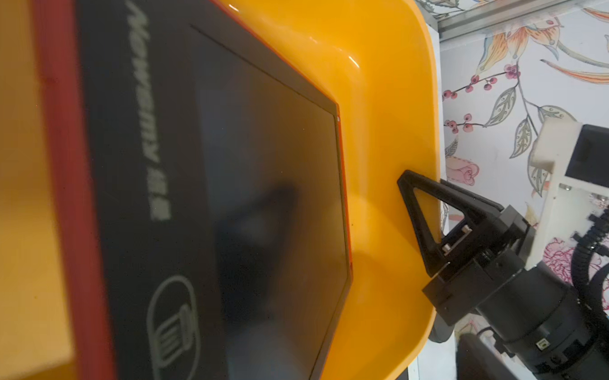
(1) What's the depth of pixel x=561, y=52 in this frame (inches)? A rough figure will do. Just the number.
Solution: 17
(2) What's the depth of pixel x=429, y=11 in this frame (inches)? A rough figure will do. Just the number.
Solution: 20
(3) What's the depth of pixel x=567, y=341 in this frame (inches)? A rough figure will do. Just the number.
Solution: 6
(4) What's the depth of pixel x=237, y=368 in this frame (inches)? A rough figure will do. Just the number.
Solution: 4
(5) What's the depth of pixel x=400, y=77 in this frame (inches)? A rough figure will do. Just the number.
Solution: 10
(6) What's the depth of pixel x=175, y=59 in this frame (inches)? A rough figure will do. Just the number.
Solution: 3
